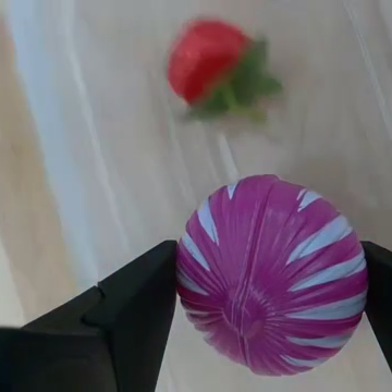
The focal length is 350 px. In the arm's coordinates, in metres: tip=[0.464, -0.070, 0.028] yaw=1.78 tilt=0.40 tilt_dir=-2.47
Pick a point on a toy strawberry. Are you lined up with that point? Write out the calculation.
Toy strawberry: pixel (213, 65)
Where the gripper would land: (272, 260)
Gap right in the image ≈ -0.020 m
Gap up in the image ≈ 0.065 m
Image right, in the arm's axes = (cos(yaw), sin(yaw)) = (cos(1.78), sin(1.78)) = (-0.208, 0.978)
Image up, in the arm's axes = (-sin(yaw), cos(yaw)) = (-0.978, -0.208)
Move = gap right · image right + gap up · image up = -0.020 · (-0.208, 0.978) + 0.065 · (-0.978, -0.208) = (-0.059, -0.033) m
Target = tip + move = (0.464, -0.070) + (-0.059, -0.033) = (0.405, -0.103) m
Distance to move = √((-0.059)² + (-0.033)²) = 0.068 m
Lined up (within 0.02 m)? 0.068 ≥ 0.02, so no
